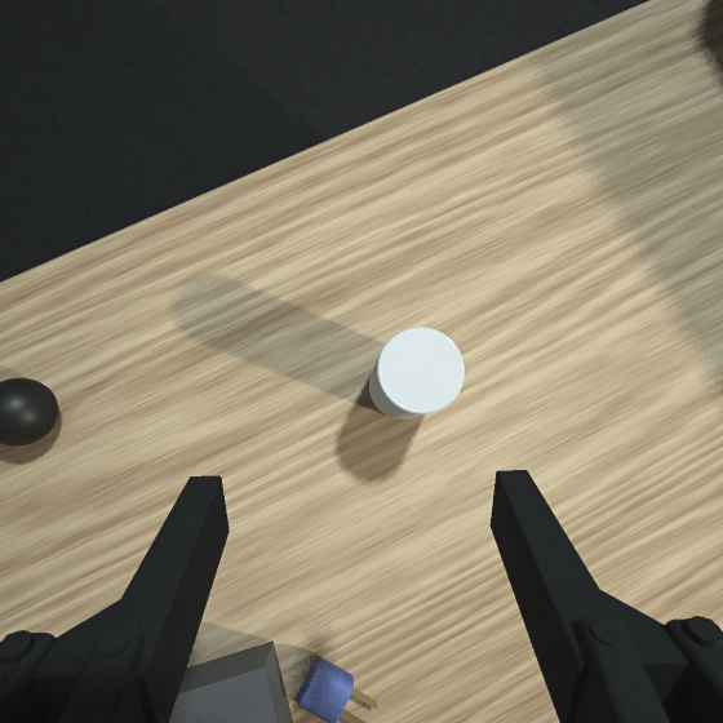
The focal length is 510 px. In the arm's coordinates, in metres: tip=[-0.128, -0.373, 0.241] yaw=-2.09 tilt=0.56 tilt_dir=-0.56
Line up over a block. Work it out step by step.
Block: pixel (234, 690)
Where the gripper would land: (350, 461)
Offset right in the image ≈ -0.063 m
Offset up in the image ≈ -0.115 m
Image right, in the arm's axes = (cos(yaw), sin(yaw)) = (cos(-2.09), sin(-2.09)) = (-0.496, -0.868)
Image up, in the arm's axes = (-sin(yaw), cos(yaw)) = (0.868, -0.496)
Move = offset right × image right + offset up × image up = -0.063 × (-0.496, -0.868) + (-0.115) × (0.868, -0.496) = (-0.069, 0.112) m
Goal = tip + move = (-0.128, -0.373) + (-0.069, 0.112) = (-0.197, -0.261) m
Distance to move = √((-0.069)² + 0.112²) = 0.132 m
Lined up to begin with (within 0.02 m)? 0.132 ≥ 0.02, so no
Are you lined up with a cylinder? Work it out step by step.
Cylinder: pixel (416, 373)
Where the gripper would land: (350, 461)
Offset right in the image ≈ 0.032 m
Offset up in the image ≈ 0.045 m
Image right, in the arm's axes = (cos(yaw), sin(yaw)) = (cos(-2.09), sin(-2.09)) = (-0.496, -0.868)
Image up, in the arm's axes = (-sin(yaw), cos(yaw)) = (0.868, -0.496)
Move = offset right × image right + offset up × image up = 0.032 × (-0.496, -0.868) + 0.045 × (0.868, -0.496) = (0.023, -0.050) m
Goal = tip + move = (-0.128, -0.373) + (0.023, -0.050) = (-0.105, -0.423) m
Distance to move = √(0.023² + (-0.050)²) = 0.055 m
Lined up (within 0.02 m)? 0.055 ≥ 0.02, so no
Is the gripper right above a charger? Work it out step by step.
Charger: pixel (329, 692)
Where the gripper would land: (350, 461)
Offset right in the image ≈ -0.014 m
Offset up in the image ≈ -0.125 m
Image right, in the arm's axes = (cos(yaw), sin(yaw)) = (cos(-2.09), sin(-2.09)) = (-0.496, -0.868)
Image up, in the arm's axes = (-sin(yaw), cos(yaw)) = (0.868, -0.496)
Move = offset right × image right + offset up × image up = -0.014 × (-0.496, -0.868) + (-0.125) × (0.868, -0.496) = (-0.102, 0.074) m
Goal = tip + move = (-0.128, -0.373) + (-0.102, 0.074) = (-0.230, -0.299) m
Distance to move = √((-0.102)² + 0.074²) = 0.126 m
Lined up (within 0.02 m)? 0.126 ≥ 0.02, so no
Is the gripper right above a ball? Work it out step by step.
Ball: pixel (26, 411)
Where the gripper would land: (350, 461)
Offset right in the image ≈ -0.181 m
Offset up in the image ≈ 0.032 m
Image right, in the arm's axes = (cos(yaw), sin(yaw)) = (cos(-2.09), sin(-2.09)) = (-0.496, -0.868)
Image up, in the arm's axes = (-sin(yaw), cos(yaw)) = (0.868, -0.496)
Move = offset right × image right + offset up × image up = -0.181 × (-0.496, -0.868) + 0.032 × (0.868, -0.496) = (0.118, 0.141) m
Goal = tip + move = (-0.128, -0.373) + (0.118, 0.141) = (-0.010, -0.232) m
Distance to move = √(0.118² + 0.141²) = 0.184 m
Lined up (within 0.02 m)? 0.184 ≥ 0.02, so no
